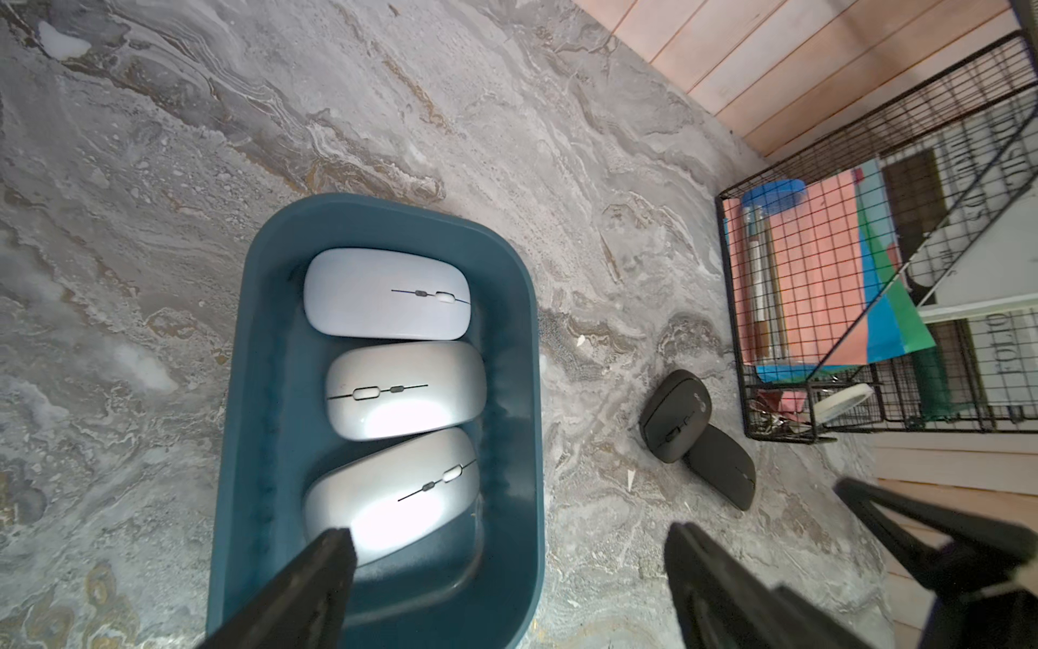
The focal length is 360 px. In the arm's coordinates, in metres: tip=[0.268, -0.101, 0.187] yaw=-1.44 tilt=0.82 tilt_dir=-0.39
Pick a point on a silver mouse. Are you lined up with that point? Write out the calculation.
Silver mouse: pixel (401, 492)
Spot straight below the gripper: (394, 469)
Gap right in the image ≈ 0.005 m
Gap up in the image ≈ -0.013 m
Image right, in the arm's axes = (cos(yaw), sin(yaw)) = (cos(-1.44), sin(-1.44)) = (0.130, -0.991)
Image up, in the arm's axes = (-sin(yaw), cos(yaw)) = (0.991, 0.130)
Move = gap right · image right + gap up · image up = 0.005 · (0.130, -0.991) + (-0.013) · (0.991, 0.130) = (-0.012, -0.007) m
New position = tip + move = (0.268, -0.101) + (-0.012, -0.007) = (0.256, -0.108) m
Distance to move = √((-0.012)² + (-0.007)²) = 0.014 m
Lined up (within 0.02 m)? 0.014 < 0.02, so yes
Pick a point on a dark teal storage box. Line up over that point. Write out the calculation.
Dark teal storage box: pixel (456, 591)
Spot straight below the gripper: (394, 469)
Gap right in the image ≈ 0.050 m
Gap up in the image ≈ -0.080 m
Image right, in the arm's axes = (cos(yaw), sin(yaw)) = (cos(-1.44), sin(-1.44)) = (0.130, -0.991)
Image up, in the arm's axes = (-sin(yaw), cos(yaw)) = (0.991, 0.130)
Move = gap right · image right + gap up · image up = 0.050 · (0.130, -0.991) + (-0.080) · (0.991, 0.130) = (-0.073, -0.060) m
New position = tip + move = (0.268, -0.101) + (-0.073, -0.060) = (0.195, -0.161) m
Distance to move = √((-0.073)² + (-0.060)²) = 0.094 m
Lined up already (within 0.02 m)? 0.094 ≥ 0.02, so no
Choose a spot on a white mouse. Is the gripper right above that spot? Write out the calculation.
White mouse: pixel (373, 293)
Spot straight below the gripper: (394, 469)
Gap right in the image ≈ -0.021 m
Gap up in the image ≈ 0.105 m
Image right, in the arm's axes = (cos(yaw), sin(yaw)) = (cos(-1.44), sin(-1.44)) = (0.130, -0.991)
Image up, in the arm's axes = (-sin(yaw), cos(yaw)) = (0.991, 0.130)
Move = gap right · image right + gap up · image up = -0.021 · (0.130, -0.991) + 0.105 · (0.991, 0.130) = (0.101, 0.034) m
New position = tip + move = (0.268, -0.101) + (0.101, 0.034) = (0.369, -0.067) m
Distance to move = √(0.101² + 0.034²) = 0.107 m
Lined up (within 0.02 m)? 0.107 ≥ 0.02, so no
